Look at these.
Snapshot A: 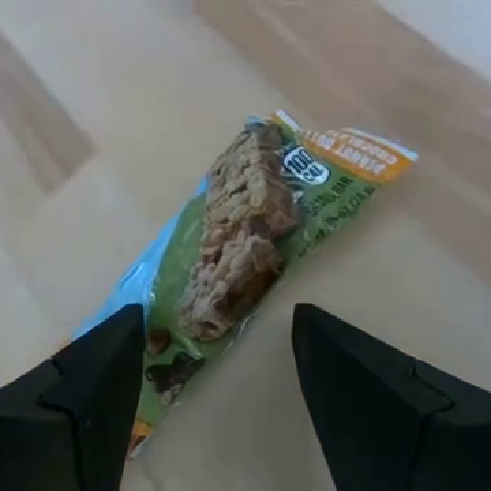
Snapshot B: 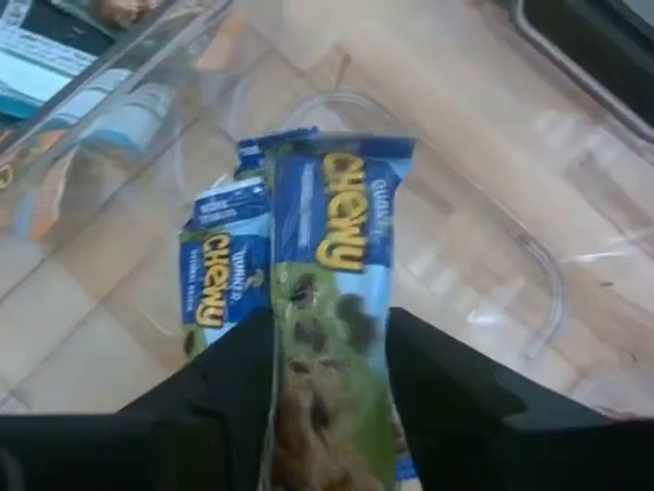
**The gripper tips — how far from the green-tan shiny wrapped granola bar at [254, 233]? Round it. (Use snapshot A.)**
The gap is 3cm.

